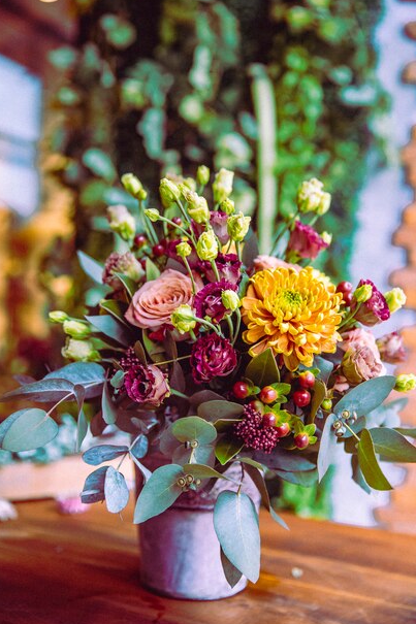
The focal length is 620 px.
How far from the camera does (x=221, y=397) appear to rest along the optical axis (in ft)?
2.39

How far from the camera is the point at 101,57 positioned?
6.38 feet

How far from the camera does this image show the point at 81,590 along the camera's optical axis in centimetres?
84

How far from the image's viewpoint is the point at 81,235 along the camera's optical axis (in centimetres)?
194

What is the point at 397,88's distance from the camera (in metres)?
1.78

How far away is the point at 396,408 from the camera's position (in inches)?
34.1

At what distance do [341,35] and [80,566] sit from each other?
1542 millimetres

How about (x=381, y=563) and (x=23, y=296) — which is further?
(x=23, y=296)

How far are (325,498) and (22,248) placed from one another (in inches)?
89.7

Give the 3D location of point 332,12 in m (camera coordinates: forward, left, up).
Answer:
(1.76, -0.35, 0.85)

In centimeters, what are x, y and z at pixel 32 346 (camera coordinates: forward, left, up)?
(281, 79, -15)

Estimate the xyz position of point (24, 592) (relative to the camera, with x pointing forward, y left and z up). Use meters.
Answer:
(0.83, 0.24, -0.37)

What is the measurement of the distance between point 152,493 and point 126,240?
0.36 m

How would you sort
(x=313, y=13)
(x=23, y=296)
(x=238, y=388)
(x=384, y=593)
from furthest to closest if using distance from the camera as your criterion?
(x=23, y=296) → (x=313, y=13) → (x=384, y=593) → (x=238, y=388)

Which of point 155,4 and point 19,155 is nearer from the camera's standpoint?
point 155,4

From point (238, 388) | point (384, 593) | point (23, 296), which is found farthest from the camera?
point (23, 296)

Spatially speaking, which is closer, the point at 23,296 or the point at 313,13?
the point at 313,13

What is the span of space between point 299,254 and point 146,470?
1.14 feet

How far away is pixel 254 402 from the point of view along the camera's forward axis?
705 millimetres

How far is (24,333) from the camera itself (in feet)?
10.7

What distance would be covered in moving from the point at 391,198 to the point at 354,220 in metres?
0.13

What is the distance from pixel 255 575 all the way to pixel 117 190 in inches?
57.0

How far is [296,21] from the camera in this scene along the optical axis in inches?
69.1
